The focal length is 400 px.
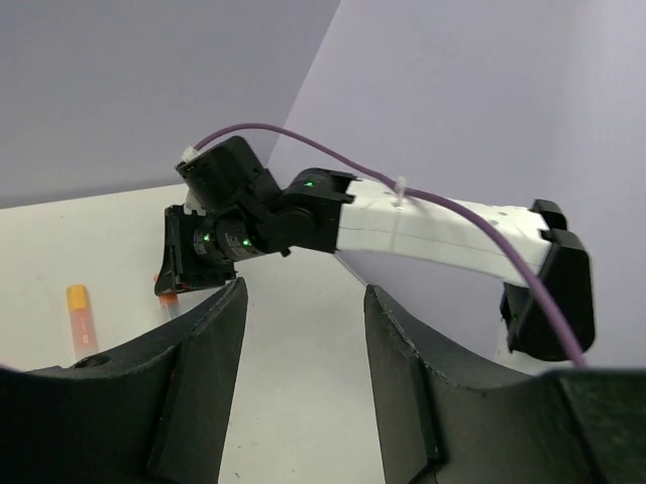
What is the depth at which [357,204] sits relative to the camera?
1.137 ft

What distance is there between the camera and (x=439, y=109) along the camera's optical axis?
2.424 feet

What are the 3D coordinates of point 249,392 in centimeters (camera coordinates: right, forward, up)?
(-10.3, 56.3, -21.2)

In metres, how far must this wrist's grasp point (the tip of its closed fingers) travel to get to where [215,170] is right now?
0.255

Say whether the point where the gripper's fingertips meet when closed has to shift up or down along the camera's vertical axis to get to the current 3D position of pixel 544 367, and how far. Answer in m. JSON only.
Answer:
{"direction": "down", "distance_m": 0.100}

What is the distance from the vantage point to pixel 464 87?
2.309ft

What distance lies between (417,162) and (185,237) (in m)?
0.511

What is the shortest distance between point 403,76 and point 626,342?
0.616 metres

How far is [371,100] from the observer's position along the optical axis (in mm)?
814

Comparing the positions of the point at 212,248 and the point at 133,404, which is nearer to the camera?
the point at 133,404

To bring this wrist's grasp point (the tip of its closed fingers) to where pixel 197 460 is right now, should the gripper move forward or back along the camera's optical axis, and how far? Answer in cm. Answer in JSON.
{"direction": "back", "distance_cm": 5.6}

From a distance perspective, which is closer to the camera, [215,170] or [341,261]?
[215,170]

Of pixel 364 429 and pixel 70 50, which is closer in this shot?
pixel 70 50

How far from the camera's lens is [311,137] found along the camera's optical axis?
3.034 feet

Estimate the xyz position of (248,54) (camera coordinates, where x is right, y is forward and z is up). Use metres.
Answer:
(-0.136, 0.733, 0.354)

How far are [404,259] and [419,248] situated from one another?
1.677ft

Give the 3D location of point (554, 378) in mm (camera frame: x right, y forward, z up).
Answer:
(21, 35, -12)

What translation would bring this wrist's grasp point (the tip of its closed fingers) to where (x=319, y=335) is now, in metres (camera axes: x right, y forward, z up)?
(0.002, 0.558, -0.145)

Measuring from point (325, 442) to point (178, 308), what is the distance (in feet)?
0.934

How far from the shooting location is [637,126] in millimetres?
578

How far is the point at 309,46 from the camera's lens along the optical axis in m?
0.832

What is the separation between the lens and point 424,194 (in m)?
0.360

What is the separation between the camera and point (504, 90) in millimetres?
669

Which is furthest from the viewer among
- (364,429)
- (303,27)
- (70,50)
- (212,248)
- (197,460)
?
(303,27)

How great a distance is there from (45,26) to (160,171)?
325mm

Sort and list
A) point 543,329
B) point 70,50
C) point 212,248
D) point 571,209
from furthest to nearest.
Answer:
1. point 571,209
2. point 70,50
3. point 212,248
4. point 543,329

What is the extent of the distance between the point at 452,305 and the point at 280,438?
0.455 m
